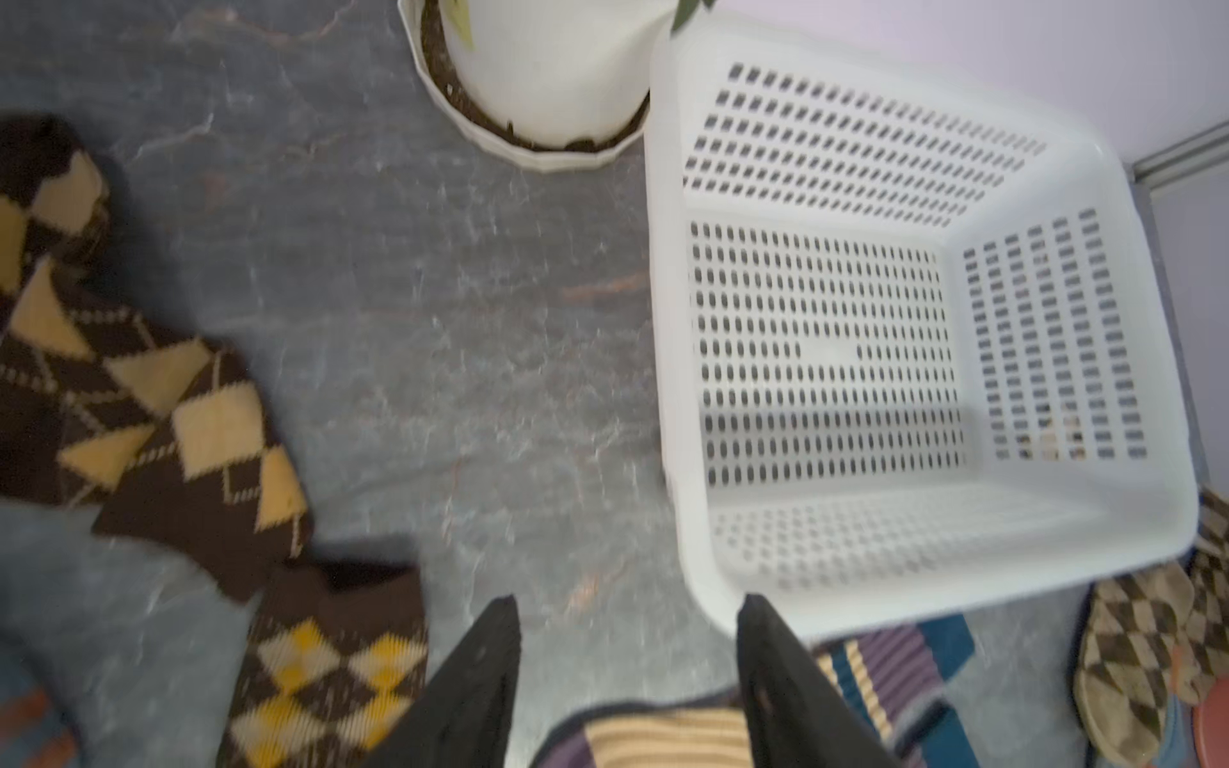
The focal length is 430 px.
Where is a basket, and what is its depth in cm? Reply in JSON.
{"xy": [919, 395], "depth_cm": 34.0}
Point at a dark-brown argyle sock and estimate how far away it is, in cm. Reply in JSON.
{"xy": [335, 662], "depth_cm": 20.2}
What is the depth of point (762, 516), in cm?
26.1
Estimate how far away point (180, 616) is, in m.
0.195
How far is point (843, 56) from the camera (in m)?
0.228
